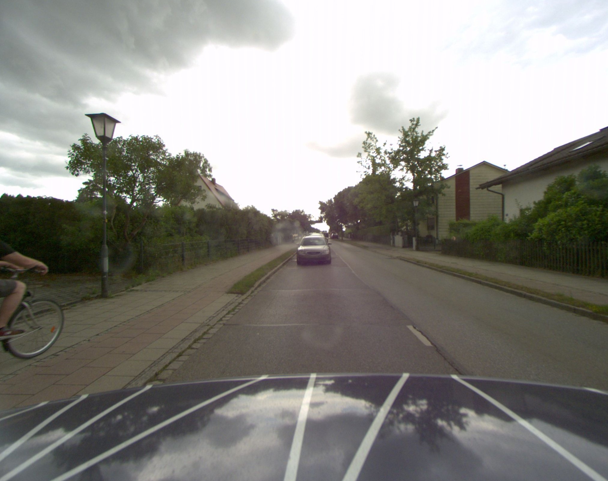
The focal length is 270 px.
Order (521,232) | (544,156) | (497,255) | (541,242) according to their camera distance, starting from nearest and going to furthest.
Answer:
1. (541,242)
2. (521,232)
3. (497,255)
4. (544,156)

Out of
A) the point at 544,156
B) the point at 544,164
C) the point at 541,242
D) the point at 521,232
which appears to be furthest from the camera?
the point at 544,156

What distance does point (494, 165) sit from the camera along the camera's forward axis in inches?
1075

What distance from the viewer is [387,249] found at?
25574 mm

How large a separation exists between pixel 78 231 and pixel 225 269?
516 centimetres

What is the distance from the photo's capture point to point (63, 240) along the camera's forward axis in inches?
381

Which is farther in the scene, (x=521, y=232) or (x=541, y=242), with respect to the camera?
(x=521, y=232)

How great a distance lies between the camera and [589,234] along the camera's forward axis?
7.81 metres

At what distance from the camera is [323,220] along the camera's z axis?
229 feet

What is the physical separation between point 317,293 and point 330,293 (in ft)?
1.23

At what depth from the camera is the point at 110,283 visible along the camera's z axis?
769 cm

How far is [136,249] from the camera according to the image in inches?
378

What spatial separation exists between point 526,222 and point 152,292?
1402 centimetres

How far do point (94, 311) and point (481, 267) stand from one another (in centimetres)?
1307

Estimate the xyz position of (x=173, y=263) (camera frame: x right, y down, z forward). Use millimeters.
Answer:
(-4891, 871, 10479)

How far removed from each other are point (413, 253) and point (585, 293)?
13.4 m

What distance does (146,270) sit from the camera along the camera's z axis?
9554mm

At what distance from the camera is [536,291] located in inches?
267

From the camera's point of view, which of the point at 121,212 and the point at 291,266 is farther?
the point at 291,266

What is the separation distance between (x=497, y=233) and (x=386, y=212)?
15.3 meters

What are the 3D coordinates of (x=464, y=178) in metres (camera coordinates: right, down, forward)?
(16.82, -6.43, 27.86)

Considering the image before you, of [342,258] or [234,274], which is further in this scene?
[342,258]

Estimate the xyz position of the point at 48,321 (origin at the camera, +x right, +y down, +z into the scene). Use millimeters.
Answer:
(-3223, 1026, 3604)
